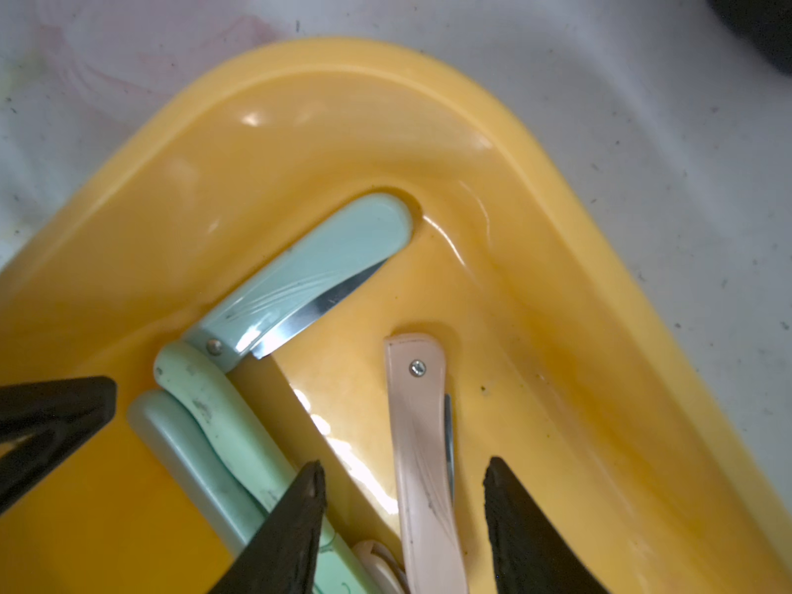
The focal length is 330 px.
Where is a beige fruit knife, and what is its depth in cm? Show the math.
Position in the image: (415, 362)
Edges: (395, 468), (447, 462)
Span in the image = sqrt((447 - 395)**2 + (468 - 462)**2) = 52 px
Actual span ~ 1.9 cm
Depth = focal length * actual span / span in the image = 330 * 1.9 / 52 = 12.1 cm
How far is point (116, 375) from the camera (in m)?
0.112
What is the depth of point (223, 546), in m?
0.126
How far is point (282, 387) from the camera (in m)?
0.131
